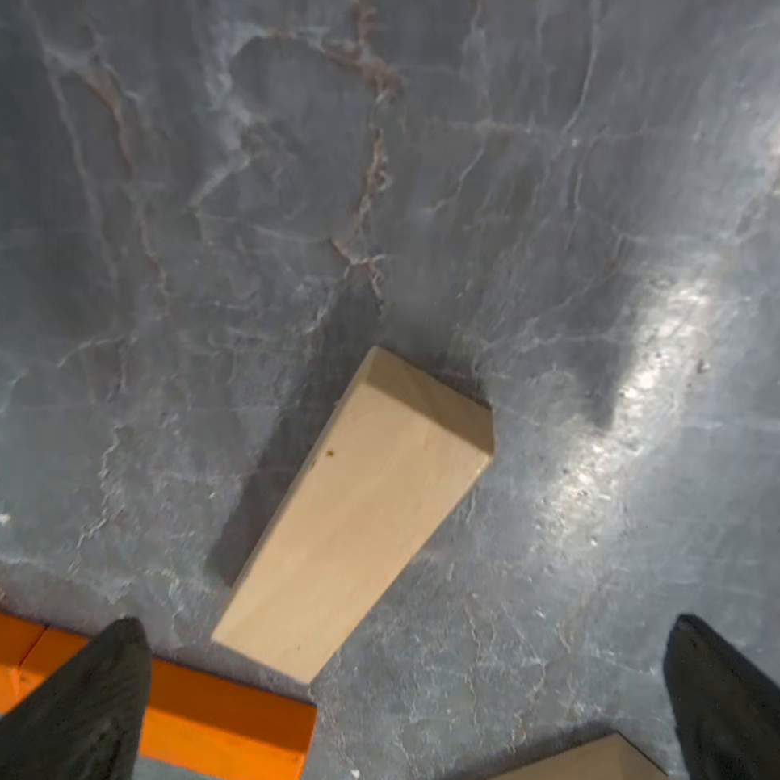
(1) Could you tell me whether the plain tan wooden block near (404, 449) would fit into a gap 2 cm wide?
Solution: No
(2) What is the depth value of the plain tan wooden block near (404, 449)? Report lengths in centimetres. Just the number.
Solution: 10.8
